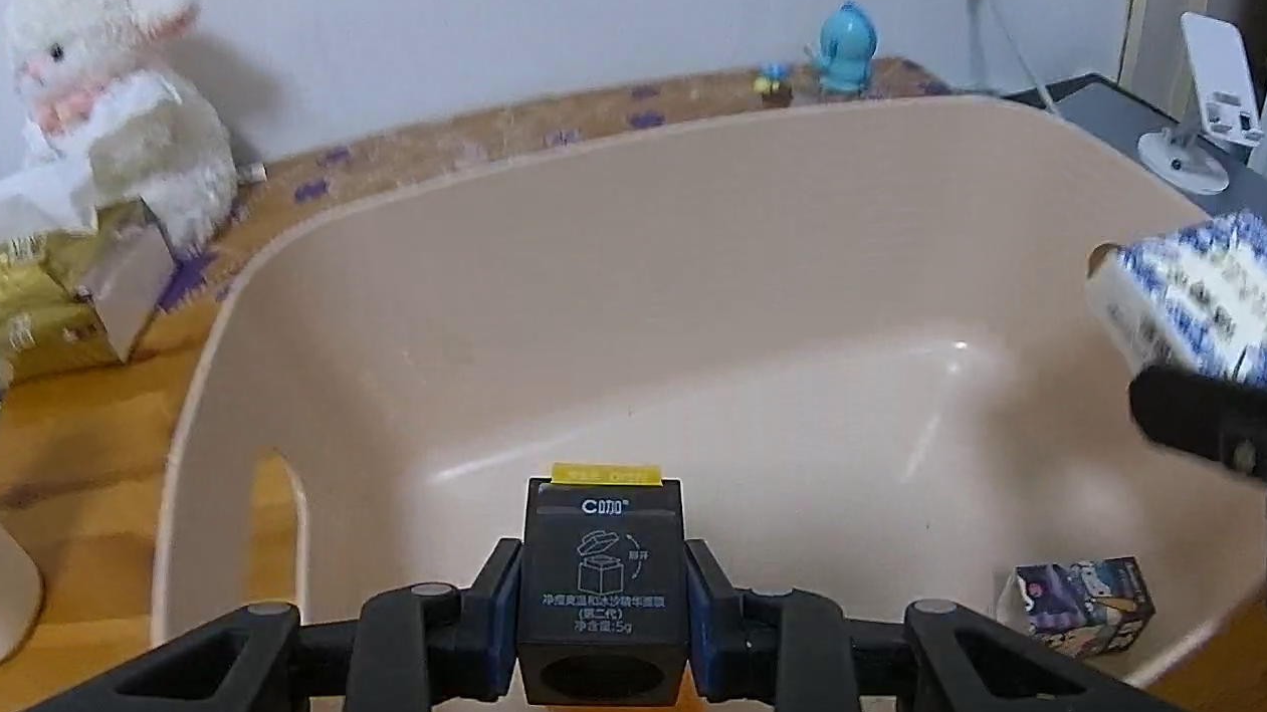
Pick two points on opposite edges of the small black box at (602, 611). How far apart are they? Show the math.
True span ≈ 4.4 cm
Opposite edges: (600, 484), (605, 706)
Span in the image = √((605 − 600)² + (706 − 484)²) = 222 px
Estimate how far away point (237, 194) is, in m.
0.515
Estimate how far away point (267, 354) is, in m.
0.205
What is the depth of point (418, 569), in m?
0.258
